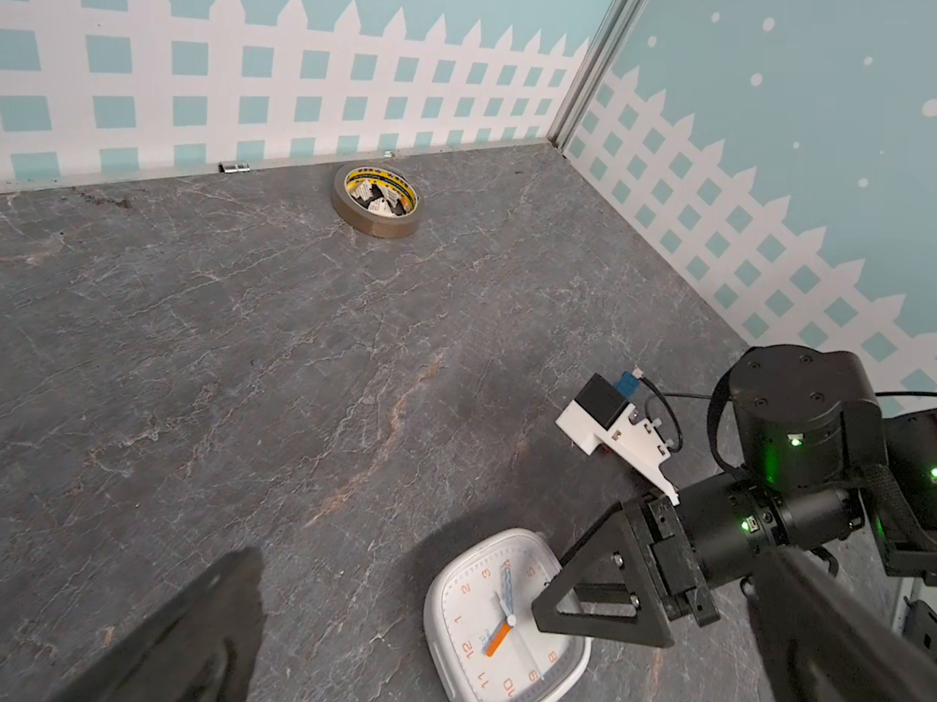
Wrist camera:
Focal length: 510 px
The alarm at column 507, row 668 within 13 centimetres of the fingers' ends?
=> No
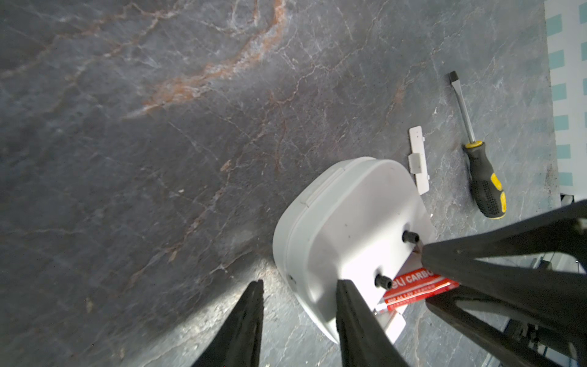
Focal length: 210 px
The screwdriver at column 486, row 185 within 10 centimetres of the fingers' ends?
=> No
